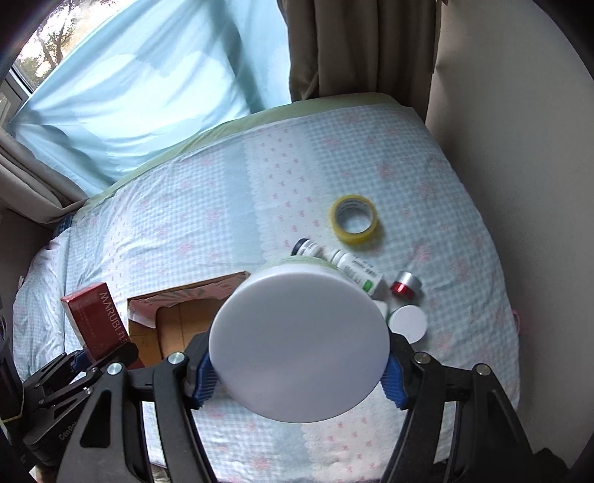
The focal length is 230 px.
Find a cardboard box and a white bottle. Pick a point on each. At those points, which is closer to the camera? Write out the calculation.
Cardboard box: pixel (163, 321), depth: about 47.3 cm
White bottle: pixel (359, 270), depth: about 40.1 cm
Compare the depths: 40.1 < 47.3
Closer: white bottle
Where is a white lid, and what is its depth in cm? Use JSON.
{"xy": [409, 321], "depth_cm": 35.0}
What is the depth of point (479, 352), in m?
0.33
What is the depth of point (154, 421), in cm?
39.6
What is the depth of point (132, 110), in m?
0.62
